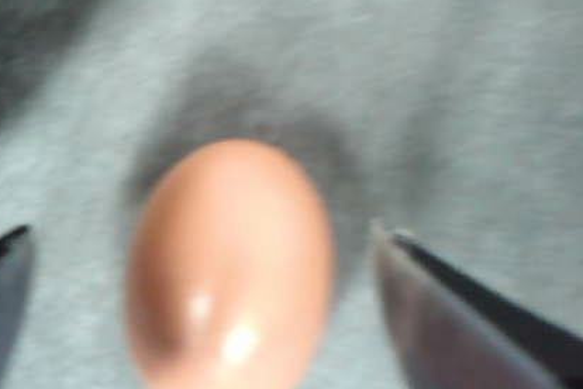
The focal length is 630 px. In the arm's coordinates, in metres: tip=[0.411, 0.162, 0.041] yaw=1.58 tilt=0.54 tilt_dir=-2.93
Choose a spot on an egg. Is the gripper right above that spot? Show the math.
Egg: at (230, 254)
Where the gripper would land: (214, 242)
Offset right in the image: about 0.004 m
Offset up in the image: about -0.002 m
Image right, in the arm's axes = (cos(yaw), sin(yaw)) = (cos(1.58), sin(1.58)) = (-0.009, 1.000)
Image up, in the arm's axes = (-sin(yaw), cos(yaw)) = (-1.000, -0.009)
Move = offset right * image right + offset up * image up = 0.004 * (-0.009, 1.000) + (-0.002) * (-1.000, -0.009) = (0.002, 0.004) m
New position = tip + move = (0.411, 0.162) + (0.002, 0.004) = (0.413, 0.166) m
Distance to move = sqrt(0.002^2 + 0.004^2) = 0.004 m
Lined up (within 0.02 m)? 0.004 < 0.02, so yes
